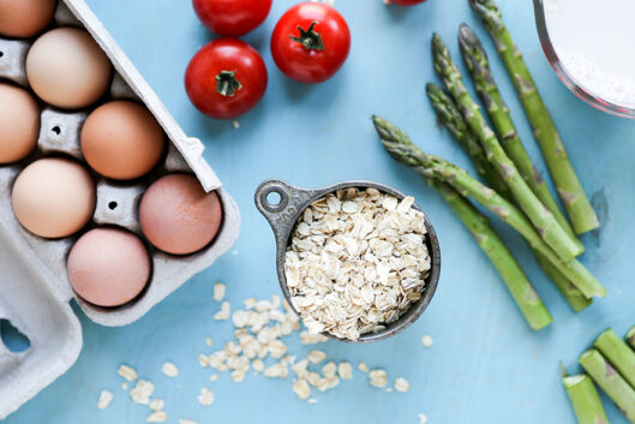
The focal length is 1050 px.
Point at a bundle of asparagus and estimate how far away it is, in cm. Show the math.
Pixel: (501, 175)
Edges: (433, 36), (575, 310)
Apparent span = sqrt((575 - 433)^2 + (310 - 36)^2) = 309 px
True span: about 17.5 cm
Depth = focal length * true span / apparent span = 1050 * 17.5 / 309 = 59.5 cm
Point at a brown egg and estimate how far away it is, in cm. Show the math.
Pixel: (67, 69)
Edges: (30, 47), (105, 90)
Apparent span = sqrt((105 - 30)^2 + (90 - 47)^2) = 86 px
True span: about 4.4 cm
Depth = focal length * true span / apparent span = 1050 * 4.4 / 86 = 53.7 cm
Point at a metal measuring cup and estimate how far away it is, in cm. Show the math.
Pixel: (295, 210)
Edges: (257, 189), (430, 299)
Apparent span = sqrt((430 - 257)^2 + (299 - 189)^2) = 205 px
True span: about 10.6 cm
Depth = focal length * true span / apparent span = 1050 * 10.6 / 205 = 54.3 cm
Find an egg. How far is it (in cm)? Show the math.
Pixel: (53, 197)
Edges: (12, 205), (94, 189)
Apparent span = sqrt((94 - 12)^2 + (205 - 189)^2) = 84 px
True span: about 4.2 cm
Depth = focal length * true span / apparent span = 1050 * 4.2 / 84 = 52.5 cm
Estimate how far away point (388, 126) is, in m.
0.596
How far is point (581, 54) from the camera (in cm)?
57.0
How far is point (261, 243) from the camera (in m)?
0.606
